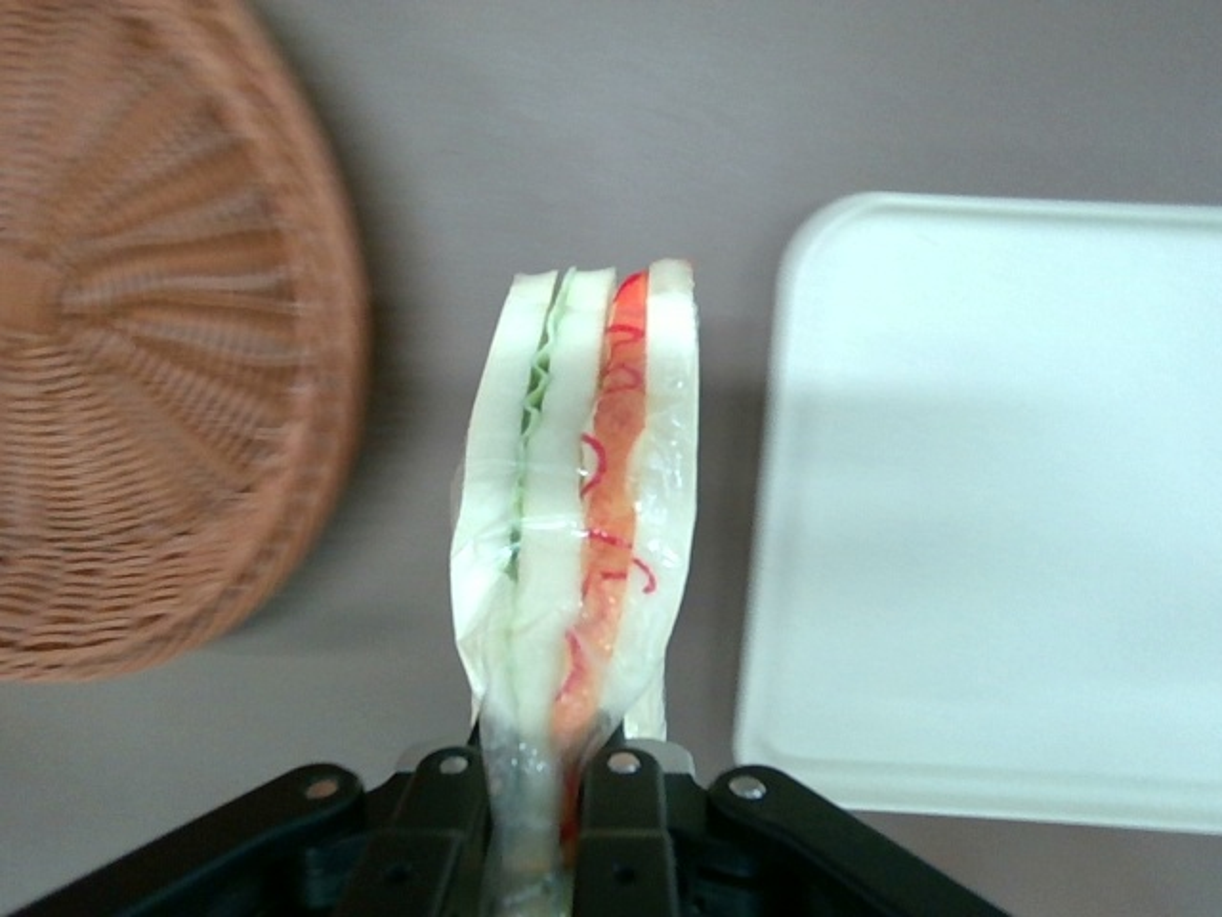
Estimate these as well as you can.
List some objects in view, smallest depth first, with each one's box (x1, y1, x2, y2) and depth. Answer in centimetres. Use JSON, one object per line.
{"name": "brown wicker basket", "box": [0, 0, 367, 680], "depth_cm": 28.6}
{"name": "white plastic tray", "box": [735, 195, 1222, 831], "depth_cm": 31.5}

